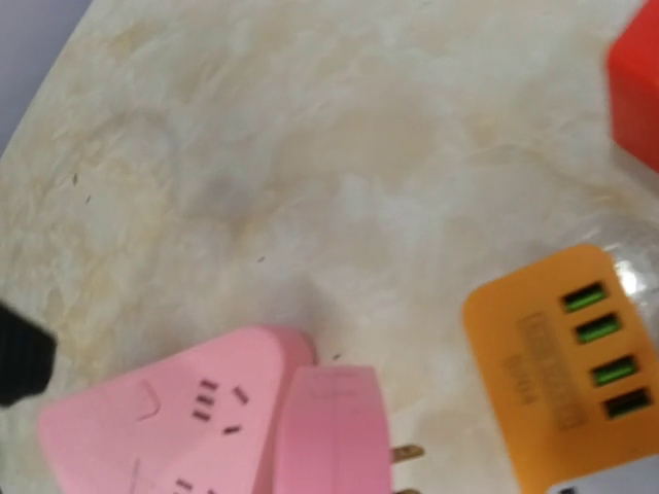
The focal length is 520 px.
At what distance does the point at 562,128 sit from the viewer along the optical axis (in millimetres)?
180

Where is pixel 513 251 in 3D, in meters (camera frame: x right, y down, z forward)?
(0.067, 0.002, 0.181)

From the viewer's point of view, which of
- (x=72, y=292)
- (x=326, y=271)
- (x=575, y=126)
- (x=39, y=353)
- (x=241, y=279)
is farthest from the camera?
(x=72, y=292)

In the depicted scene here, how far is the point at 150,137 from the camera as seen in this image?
302mm

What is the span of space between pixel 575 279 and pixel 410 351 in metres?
0.07

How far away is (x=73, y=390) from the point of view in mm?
290

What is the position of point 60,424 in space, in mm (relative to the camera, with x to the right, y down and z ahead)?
(-119, 80, 216)

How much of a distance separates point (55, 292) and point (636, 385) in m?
0.33

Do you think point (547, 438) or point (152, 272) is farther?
point (152, 272)

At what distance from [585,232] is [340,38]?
5.76 inches

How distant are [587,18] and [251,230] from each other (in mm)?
171

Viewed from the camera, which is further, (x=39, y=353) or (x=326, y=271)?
(x=326, y=271)

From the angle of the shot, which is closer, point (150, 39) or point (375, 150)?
point (375, 150)

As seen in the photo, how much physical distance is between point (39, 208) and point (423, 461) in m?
0.32

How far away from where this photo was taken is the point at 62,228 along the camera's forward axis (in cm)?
33.2

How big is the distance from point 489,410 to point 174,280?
0.17 meters

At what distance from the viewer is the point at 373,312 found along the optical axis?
204 mm

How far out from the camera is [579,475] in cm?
12.7

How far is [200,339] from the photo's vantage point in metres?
0.25

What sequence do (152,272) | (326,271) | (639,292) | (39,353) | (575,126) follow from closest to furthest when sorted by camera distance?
(39,353) → (639,292) → (575,126) → (326,271) → (152,272)

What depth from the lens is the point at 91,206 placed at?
319 millimetres

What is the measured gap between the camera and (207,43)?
0.29 metres

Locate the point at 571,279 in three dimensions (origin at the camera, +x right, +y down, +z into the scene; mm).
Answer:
(70, 9, 140)
